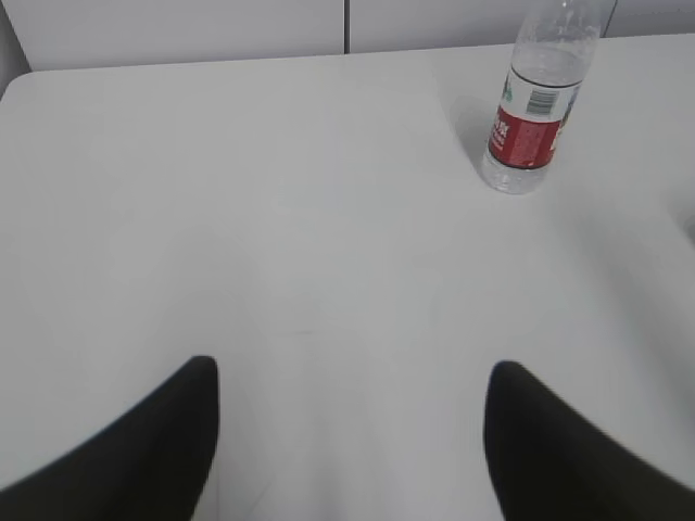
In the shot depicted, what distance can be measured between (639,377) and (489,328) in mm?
89

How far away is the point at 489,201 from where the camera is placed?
42.2 cm

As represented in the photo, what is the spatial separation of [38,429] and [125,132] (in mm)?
276

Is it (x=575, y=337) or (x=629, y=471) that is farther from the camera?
(x=575, y=337)

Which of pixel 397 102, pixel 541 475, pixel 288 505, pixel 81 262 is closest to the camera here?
pixel 541 475

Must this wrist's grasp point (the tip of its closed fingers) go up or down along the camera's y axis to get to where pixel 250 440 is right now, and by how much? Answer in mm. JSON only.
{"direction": "down", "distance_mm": 73}

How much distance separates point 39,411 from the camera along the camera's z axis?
301 mm

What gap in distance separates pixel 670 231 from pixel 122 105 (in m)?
0.484

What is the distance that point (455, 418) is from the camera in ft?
0.985

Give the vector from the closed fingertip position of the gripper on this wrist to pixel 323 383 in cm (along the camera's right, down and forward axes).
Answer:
(-1.8, 4.9, 19.4)

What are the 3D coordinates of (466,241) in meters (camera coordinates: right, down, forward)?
(0.085, -0.003, 0.393)

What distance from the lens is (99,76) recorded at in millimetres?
548

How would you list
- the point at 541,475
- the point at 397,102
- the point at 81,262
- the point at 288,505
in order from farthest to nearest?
the point at 397,102 > the point at 81,262 > the point at 288,505 > the point at 541,475

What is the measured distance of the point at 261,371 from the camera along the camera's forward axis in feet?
1.048

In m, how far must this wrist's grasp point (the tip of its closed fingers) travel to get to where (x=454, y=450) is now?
0.193

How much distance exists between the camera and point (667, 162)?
1.502 feet

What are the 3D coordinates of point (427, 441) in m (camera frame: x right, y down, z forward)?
(0.042, 0.107, 0.293)

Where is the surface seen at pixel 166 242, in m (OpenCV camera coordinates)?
(-0.134, -0.002, 0.389)

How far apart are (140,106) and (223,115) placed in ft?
0.267

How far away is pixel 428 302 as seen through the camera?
0.355m

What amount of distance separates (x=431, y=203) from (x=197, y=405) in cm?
34.1

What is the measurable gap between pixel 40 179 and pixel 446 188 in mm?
329

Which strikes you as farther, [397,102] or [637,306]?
[397,102]

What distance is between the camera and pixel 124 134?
480 millimetres

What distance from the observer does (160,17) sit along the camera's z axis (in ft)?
1.798

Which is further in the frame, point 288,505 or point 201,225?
point 201,225

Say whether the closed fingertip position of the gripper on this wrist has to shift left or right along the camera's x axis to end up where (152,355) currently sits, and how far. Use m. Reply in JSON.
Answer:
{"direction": "left", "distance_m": 0.123}
